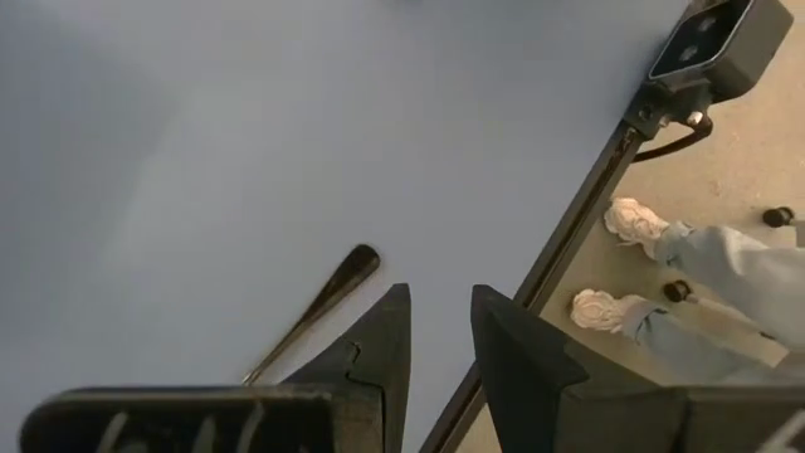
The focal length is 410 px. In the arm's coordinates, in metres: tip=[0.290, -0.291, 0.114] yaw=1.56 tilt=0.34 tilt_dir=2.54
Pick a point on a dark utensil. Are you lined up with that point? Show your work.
Dark utensil: at (359, 266)
Where the gripper would land: (383, 251)
Error right in the image ~ -0.014 m
Error up in the image ~ -0.008 m
Image right, in the arm's axes = (cos(yaw), sin(yaw)) = (cos(1.56), sin(1.56)) = (0.011, 1.000)
Image up, in the arm's axes = (-sin(yaw), cos(yaw)) = (-1.000, 0.011)
Move = error right * image right + error up * image up = -0.014 * (0.011, 1.000) + (-0.008) * (-1.000, 0.011) = (0.008, -0.014) m
Goal = tip + move = (0.290, -0.291) + (0.008, -0.014) = (0.298, -0.305) m
Distance to move = sqrt(0.008**2 + (-0.014)**2) = 0.016 m
Lined up (within 0.02 m)? 0.016 < 0.02, so yes
